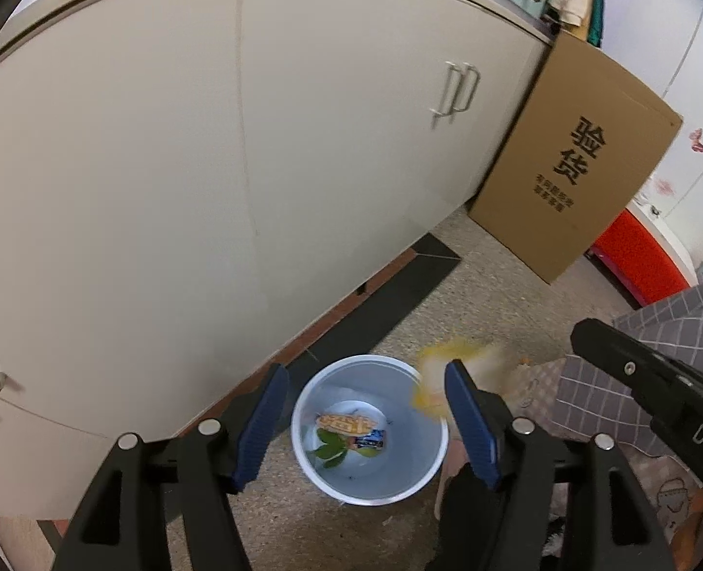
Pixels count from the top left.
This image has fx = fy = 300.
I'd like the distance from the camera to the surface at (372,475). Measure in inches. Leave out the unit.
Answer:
21.2
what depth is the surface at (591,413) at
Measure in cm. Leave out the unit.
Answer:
29.3
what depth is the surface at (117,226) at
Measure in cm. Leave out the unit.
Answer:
18.3
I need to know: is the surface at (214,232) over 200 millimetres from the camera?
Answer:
yes
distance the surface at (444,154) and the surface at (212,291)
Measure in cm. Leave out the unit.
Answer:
52.2
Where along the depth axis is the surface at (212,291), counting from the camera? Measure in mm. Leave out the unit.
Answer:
340
